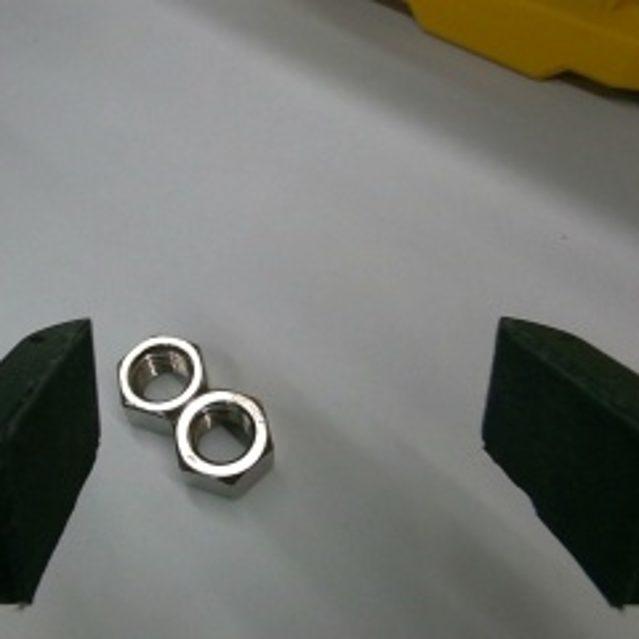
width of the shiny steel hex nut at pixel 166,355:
2.0cm.
